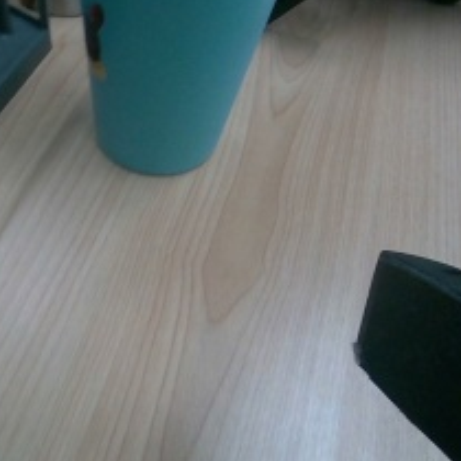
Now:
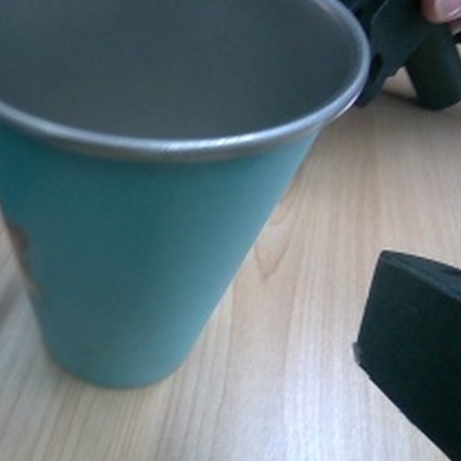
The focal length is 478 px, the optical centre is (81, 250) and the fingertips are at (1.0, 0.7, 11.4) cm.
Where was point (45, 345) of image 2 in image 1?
[100, 147]
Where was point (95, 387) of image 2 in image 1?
[137, 174]
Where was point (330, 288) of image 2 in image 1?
[328, 125]
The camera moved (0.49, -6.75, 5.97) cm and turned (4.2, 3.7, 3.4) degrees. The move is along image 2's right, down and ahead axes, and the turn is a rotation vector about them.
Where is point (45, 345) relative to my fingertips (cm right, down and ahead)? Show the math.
Match in image 1: (100, 147)
Lens distortion: small
Corrected for the turn = (100, 147) rotated by (-4.2, -3.7, -3.4) degrees = (64, 183)
Parallax in y = 183 − 345 = -162 px
Pixels from centre = 183 − 250 = -67 px
Depth = (focal length × move down − pixels from centre × move ahead) / parallax = (478 × (-6.75) − (-67) × 5.97) / (-162) = (-3226.5 − (-399.99)) / (-162) = -2826.51 / (-162) = 17.4 cm
Right of the camera = (x − centre x) × depth / focal length = (45 − 81) × 17.4 / 478 = -1.3 cm
Down from the camera = (y − centre y) × depth / focal length = (345 − 250) × 17.4 / 478 = 3.5 cm
From the fingertips = (right, down, depth) − fingertips = (-1.3, 3.5, 17.4) − (1.0, 0.7, 11.4) = (-2.3, 2.8, 6.0) cm
Would the fingertips close on that exact spot? no
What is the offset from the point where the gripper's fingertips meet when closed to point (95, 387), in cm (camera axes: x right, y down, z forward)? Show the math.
Match in image 1: (137, 174)
Lens distortion: small
Corrected for the turn = (137, 174) rotated by (-4.2, -3.7, -3.4) degrees = (102, 208)
Parallax in y = 208 − 387 = -179 px
Pixels from centre = 208 − 250 = -42 px
Depth = (focal length × move down − pixels from centre × move ahead) / parallax = (478 × (-6.75) − (-42) × 5.97) / (-179) = (-3226.5 − (-250.74)) / (-179) = -2975.76 / (-179) = 16.6 cm
Right of the camera = (x − centre x) × depth / focal length = (95 − 81) × 16.6 / 478 = 0.5 cm
Down from the camera = (y − centre y) × depth / focal length = (387 − 250) × 16.6 / 478 = 4.8 cm
From the fingertips = (right, down, depth) − fingertips = (0.5, 4.8, 16.6) − (1.0, 0.7, 11.4) = (-0.5, 4.1, 5.2) cm
Would the fingertips close on that exact spot? no
